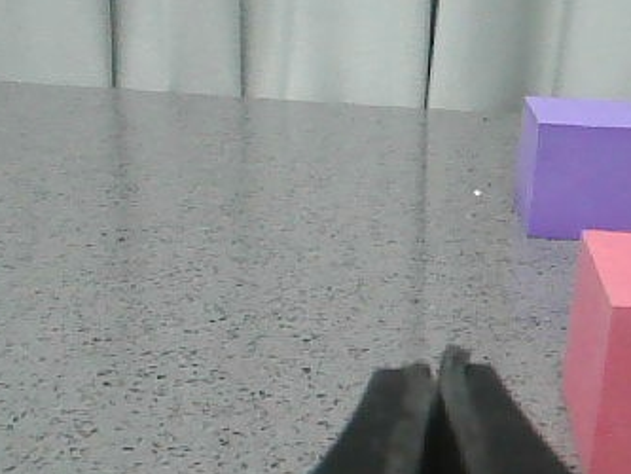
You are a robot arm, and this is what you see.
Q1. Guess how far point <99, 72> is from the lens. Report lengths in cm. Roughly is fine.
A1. 73 cm from the camera.

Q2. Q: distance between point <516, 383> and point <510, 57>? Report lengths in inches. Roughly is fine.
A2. The distance is about 17 in.

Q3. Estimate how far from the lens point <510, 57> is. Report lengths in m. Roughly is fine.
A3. Somewhere near 0.70 m.

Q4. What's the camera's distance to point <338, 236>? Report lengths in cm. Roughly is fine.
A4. Point <338, 236> sits about 46 cm away.

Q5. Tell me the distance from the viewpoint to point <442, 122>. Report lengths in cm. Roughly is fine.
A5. I'd say 68 cm.

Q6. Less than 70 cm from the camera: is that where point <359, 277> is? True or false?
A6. true

